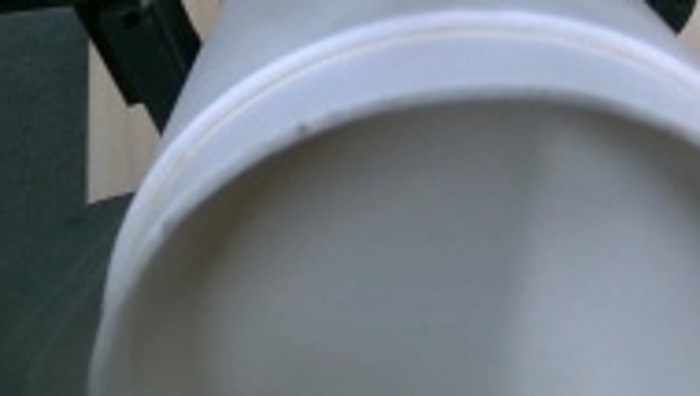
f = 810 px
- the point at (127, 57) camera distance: 13 centimetres.
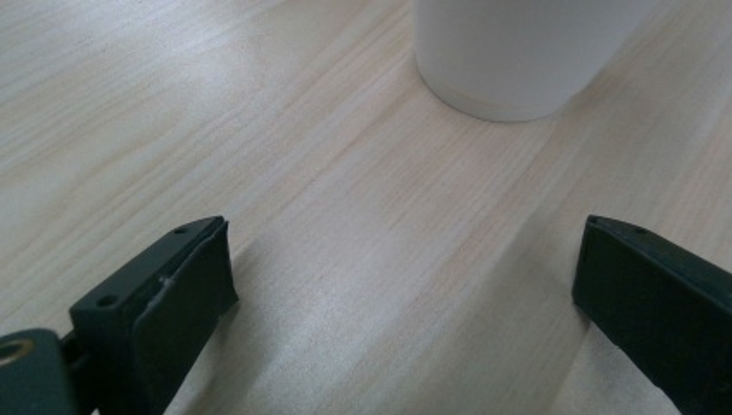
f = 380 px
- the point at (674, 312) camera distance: 6 centimetres.
